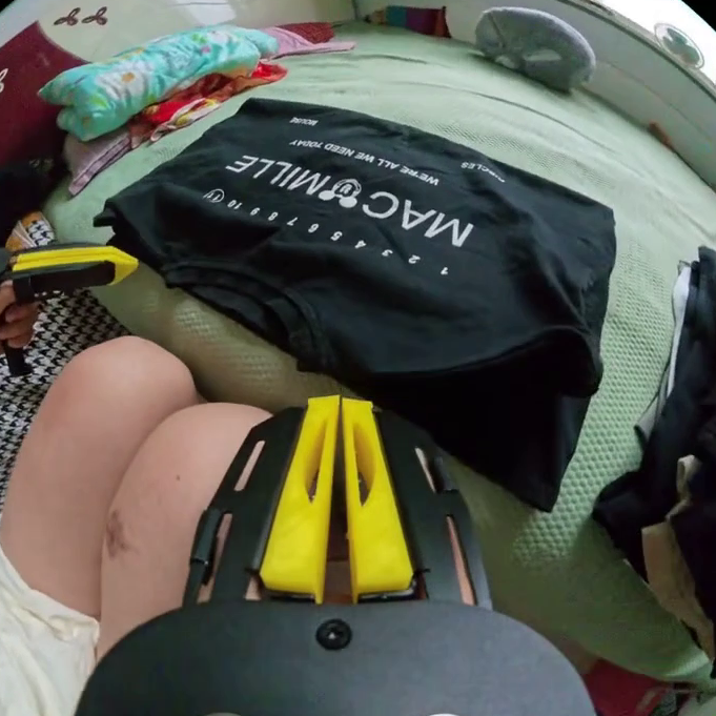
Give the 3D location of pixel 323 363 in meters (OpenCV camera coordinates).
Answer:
(-0.025, 0.003, 0.211)

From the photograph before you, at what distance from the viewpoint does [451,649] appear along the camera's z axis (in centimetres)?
3.4

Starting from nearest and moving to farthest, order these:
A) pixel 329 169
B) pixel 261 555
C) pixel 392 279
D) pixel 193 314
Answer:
pixel 261 555 < pixel 392 279 < pixel 193 314 < pixel 329 169

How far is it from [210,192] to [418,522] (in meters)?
0.394

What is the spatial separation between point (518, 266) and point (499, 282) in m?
0.029

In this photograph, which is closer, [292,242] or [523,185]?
[292,242]

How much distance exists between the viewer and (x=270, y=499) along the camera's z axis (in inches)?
2.72

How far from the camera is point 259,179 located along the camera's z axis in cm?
30.7

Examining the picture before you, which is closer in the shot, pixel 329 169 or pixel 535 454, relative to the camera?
pixel 535 454

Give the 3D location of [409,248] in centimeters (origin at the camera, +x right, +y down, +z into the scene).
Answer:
(4.4, -9.5, 24.6)

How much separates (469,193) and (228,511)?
340 mm

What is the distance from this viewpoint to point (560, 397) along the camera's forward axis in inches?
6.98

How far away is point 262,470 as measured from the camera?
78 millimetres

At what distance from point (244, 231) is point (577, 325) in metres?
0.302

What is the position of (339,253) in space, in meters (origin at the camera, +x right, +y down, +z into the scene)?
(-0.015, -0.088, 0.243)

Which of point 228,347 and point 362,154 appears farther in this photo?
point 362,154

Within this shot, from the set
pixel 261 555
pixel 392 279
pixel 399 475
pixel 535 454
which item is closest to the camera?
pixel 261 555

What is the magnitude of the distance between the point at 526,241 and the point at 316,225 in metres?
0.194

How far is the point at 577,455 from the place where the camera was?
0.572 ft

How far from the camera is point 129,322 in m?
0.329

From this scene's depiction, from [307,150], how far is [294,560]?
0.410 metres

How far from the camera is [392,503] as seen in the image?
0.234 ft

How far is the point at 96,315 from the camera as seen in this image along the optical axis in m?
0.510
